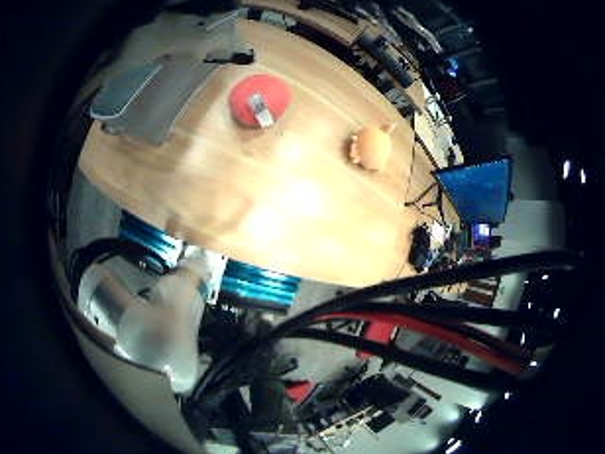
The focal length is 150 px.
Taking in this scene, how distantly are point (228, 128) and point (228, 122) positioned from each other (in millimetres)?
16

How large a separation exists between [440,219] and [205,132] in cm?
130.4

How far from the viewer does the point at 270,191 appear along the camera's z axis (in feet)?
1.053

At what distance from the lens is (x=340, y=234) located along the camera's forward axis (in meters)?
0.402

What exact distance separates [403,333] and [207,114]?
1911 millimetres

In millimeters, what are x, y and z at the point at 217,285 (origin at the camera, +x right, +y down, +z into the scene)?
(-224, 157, 348)

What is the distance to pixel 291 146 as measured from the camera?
1.059ft

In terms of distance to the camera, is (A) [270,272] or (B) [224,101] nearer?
(B) [224,101]

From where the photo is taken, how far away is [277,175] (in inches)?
12.66

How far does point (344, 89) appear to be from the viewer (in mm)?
350

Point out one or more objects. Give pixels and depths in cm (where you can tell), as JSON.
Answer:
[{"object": "grey container", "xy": [124, 89]}, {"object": "red round toy", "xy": [260, 99], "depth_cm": 19.2}, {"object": "wooden table", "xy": [281, 191], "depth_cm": 33.0}, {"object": "orange toy", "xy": [372, 150], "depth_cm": 31.8}]

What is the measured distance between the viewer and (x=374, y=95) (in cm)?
39.5

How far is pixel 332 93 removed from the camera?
33.8cm

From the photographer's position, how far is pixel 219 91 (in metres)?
0.237

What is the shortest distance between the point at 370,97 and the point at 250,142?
0.488 m

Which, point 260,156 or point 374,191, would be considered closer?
point 260,156

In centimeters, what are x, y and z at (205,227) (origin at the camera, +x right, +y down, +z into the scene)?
(-20.5, 0.4, 28.1)

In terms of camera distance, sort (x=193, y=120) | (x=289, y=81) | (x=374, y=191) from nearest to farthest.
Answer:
(x=193, y=120), (x=289, y=81), (x=374, y=191)
